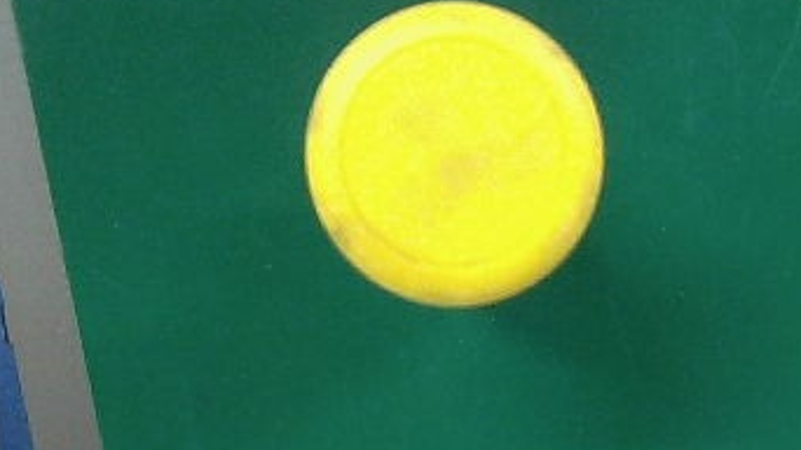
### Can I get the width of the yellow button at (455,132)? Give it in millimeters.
44 millimeters

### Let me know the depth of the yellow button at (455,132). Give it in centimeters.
15.7 centimeters

